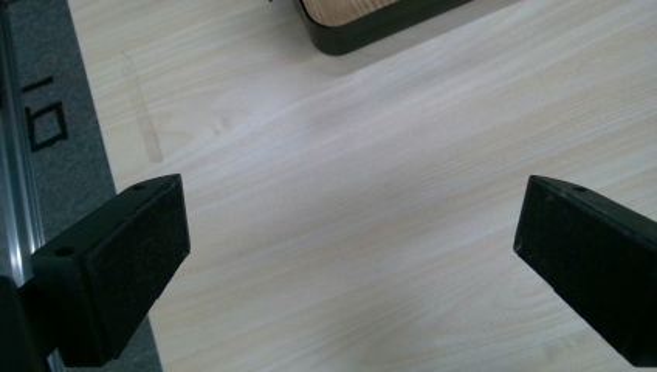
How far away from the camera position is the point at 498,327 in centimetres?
18.4

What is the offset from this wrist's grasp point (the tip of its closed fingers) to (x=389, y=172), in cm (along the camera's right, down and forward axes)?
(2.8, -1.4, 9.3)

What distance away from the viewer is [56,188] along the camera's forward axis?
893 mm

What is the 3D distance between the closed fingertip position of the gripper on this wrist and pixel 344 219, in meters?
0.091

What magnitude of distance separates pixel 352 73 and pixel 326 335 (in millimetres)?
163

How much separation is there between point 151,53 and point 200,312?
0.592 feet

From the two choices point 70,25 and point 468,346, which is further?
point 70,25

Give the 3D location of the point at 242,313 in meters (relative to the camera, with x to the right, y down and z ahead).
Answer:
(-0.049, 0.075, 0.196)

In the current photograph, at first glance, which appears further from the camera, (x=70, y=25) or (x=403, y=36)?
(x=70, y=25)

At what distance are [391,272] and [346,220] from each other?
39mm

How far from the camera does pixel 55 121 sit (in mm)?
931

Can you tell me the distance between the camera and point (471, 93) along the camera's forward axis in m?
0.212

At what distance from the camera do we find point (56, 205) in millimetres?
884

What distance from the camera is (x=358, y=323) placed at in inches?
7.46

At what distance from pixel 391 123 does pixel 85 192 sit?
3.138 ft

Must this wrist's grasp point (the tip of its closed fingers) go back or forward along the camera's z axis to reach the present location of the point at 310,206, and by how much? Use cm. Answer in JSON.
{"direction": "forward", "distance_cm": 9.3}

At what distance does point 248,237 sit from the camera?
20.4 cm

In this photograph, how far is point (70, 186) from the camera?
2.920 ft

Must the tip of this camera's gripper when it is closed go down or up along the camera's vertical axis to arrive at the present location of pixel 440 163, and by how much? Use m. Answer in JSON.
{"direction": "up", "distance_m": 0.020}

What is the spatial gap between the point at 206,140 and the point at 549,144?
214mm

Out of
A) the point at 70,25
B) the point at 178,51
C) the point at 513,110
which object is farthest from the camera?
the point at 70,25

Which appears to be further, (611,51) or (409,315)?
(611,51)

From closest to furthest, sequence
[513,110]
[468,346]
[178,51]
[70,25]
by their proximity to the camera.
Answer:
[468,346] → [513,110] → [178,51] → [70,25]

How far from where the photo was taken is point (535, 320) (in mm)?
183

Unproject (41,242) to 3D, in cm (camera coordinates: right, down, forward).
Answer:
(-74.2, 14.9, 86.3)

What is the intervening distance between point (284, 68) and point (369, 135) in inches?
2.91

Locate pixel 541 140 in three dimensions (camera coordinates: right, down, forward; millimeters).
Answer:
(131, -27, 203)
